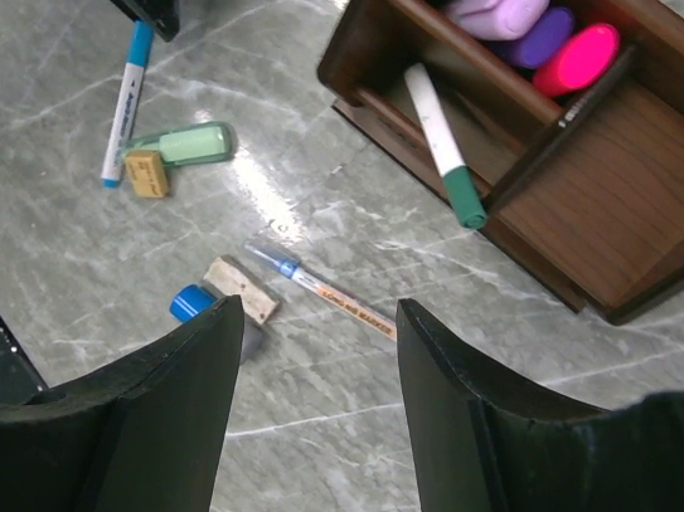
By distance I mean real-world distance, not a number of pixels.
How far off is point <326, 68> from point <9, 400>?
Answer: About 40.3 cm.
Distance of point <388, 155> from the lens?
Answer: About 31.1 cm.
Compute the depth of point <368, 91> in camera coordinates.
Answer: About 27.0 cm.
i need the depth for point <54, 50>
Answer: About 37.5 cm.
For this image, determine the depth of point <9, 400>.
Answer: About 42.5 cm.
